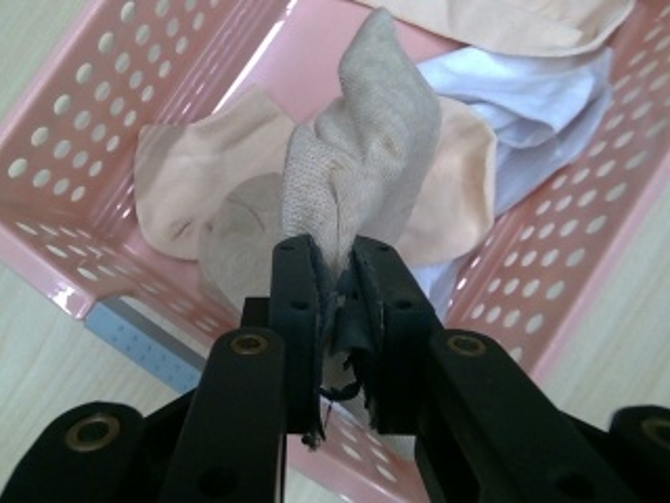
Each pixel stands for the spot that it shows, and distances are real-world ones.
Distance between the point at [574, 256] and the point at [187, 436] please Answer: 170 mm.
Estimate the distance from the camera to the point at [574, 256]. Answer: 182 mm.
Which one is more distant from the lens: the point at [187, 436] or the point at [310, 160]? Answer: The point at [310, 160].
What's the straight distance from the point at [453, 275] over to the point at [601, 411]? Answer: 110 mm.
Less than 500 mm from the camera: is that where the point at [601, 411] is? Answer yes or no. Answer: Yes.
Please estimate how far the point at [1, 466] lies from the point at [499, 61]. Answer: 335 mm.
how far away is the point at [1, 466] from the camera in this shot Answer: 221 mm.
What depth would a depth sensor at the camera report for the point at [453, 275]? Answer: 234 mm.
